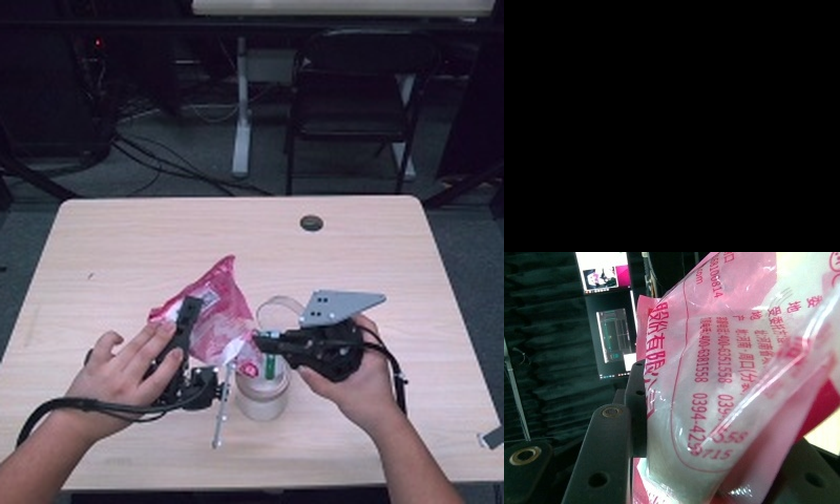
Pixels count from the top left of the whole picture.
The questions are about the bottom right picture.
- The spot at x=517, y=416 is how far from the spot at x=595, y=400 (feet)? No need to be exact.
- ~4 feet
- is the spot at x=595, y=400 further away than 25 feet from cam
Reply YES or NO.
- NO
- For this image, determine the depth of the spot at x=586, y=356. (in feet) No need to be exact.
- ~10 feet
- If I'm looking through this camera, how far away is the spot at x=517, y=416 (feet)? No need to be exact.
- ~11 feet
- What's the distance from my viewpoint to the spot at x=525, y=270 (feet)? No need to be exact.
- ~9 feet
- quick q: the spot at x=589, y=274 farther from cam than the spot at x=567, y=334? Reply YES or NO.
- NO
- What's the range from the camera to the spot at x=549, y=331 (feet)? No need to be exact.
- ~10 feet
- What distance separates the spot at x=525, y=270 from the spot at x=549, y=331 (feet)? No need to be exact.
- ~3 feet
